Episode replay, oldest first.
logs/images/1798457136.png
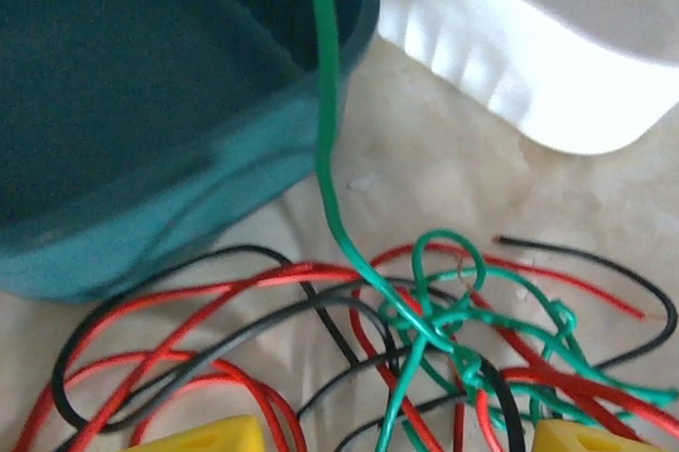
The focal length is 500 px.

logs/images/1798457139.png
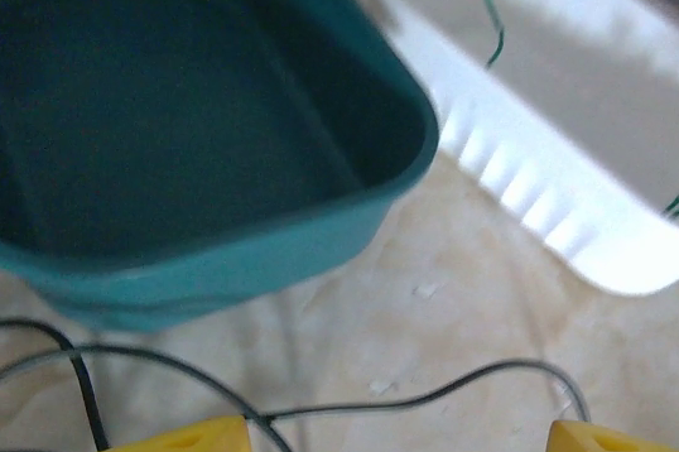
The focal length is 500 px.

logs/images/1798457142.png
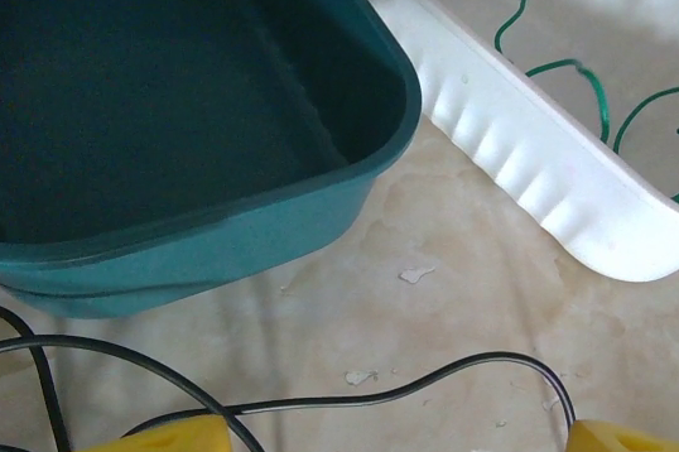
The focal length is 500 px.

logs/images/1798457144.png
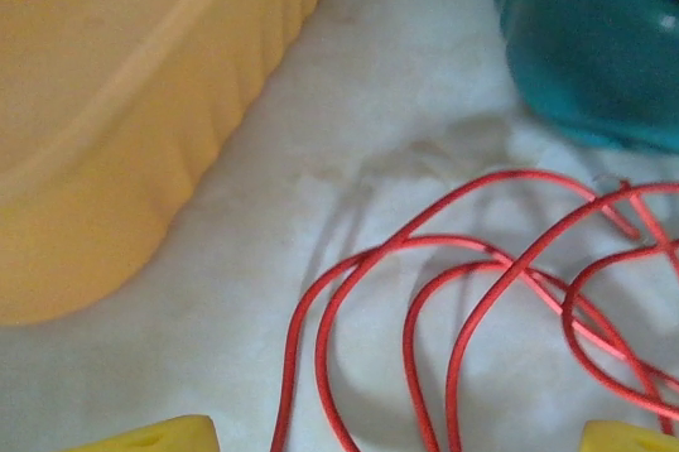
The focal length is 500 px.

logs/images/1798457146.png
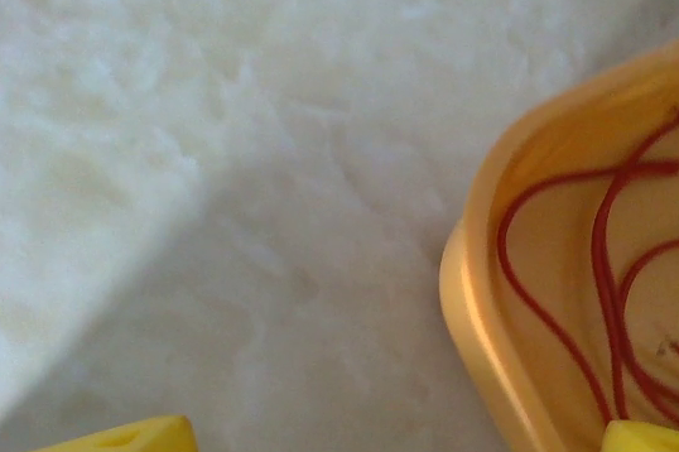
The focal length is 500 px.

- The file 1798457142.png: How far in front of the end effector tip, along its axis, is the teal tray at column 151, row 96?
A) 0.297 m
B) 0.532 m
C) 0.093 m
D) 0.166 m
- D) 0.166 m
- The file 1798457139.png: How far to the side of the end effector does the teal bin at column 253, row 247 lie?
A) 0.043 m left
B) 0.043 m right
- A) 0.043 m left
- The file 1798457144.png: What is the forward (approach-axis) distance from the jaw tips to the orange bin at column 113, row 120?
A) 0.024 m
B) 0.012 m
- A) 0.024 m
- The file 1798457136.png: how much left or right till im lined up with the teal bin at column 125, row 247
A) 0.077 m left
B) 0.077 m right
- A) 0.077 m left
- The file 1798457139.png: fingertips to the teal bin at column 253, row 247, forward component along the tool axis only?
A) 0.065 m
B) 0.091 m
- A) 0.065 m
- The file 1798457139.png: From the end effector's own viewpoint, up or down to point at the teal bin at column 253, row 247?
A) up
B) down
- A) up
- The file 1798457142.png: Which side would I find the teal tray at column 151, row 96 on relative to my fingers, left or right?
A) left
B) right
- A) left
